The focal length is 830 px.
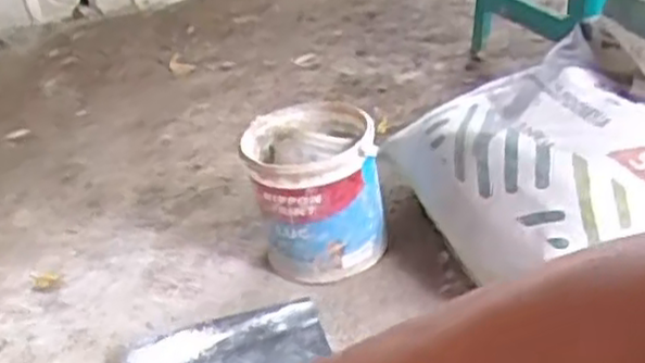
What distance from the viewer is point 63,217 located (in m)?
1.336

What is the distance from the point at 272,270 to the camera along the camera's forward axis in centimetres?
112.4

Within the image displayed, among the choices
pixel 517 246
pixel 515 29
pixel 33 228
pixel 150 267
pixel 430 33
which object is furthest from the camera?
pixel 430 33

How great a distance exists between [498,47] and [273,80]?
1.528 ft

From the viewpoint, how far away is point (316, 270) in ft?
3.555

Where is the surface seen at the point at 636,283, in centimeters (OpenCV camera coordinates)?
(11.3, 3.6, 29.6)

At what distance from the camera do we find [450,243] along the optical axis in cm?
108.7

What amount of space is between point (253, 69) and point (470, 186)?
78.8 cm

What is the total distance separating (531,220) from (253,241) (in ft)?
1.375

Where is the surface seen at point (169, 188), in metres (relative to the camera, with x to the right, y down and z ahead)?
(-0.242, 0.011, 1.306)

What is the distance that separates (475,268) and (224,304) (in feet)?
1.083

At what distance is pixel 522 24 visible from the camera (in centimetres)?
156.8

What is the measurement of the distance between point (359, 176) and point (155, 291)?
1.092 ft

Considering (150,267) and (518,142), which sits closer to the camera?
(518,142)

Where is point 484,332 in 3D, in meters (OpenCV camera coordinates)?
(0.059, 0.054, 0.298)

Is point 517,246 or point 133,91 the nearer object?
point 517,246

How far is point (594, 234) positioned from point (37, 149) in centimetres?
101.0

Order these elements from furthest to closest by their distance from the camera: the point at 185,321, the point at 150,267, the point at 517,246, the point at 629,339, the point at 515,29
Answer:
the point at 515,29 → the point at 150,267 → the point at 185,321 → the point at 517,246 → the point at 629,339

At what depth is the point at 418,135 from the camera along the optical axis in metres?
1.095

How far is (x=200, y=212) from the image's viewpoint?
4.244 feet

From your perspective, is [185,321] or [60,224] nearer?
[185,321]

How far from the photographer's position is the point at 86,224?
1290 mm

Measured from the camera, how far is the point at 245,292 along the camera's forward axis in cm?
109.7
